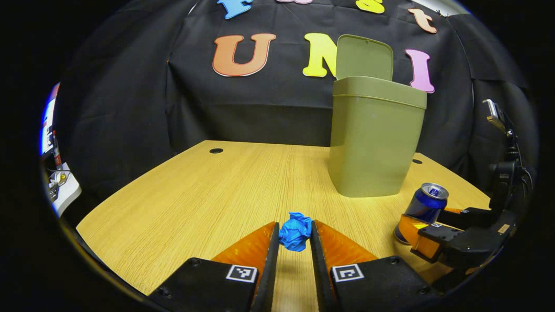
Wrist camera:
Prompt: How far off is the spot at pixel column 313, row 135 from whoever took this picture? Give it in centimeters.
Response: approximately 69.8 cm

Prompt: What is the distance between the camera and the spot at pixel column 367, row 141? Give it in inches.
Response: approximately 10.8 in

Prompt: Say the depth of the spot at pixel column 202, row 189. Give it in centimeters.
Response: approximately 34.6 cm

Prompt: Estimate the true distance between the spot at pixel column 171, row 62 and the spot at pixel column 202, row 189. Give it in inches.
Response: approximately 30.3 in

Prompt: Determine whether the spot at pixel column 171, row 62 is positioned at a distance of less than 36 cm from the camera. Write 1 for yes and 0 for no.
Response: 0

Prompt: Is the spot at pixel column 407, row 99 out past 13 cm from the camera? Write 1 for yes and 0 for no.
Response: 1

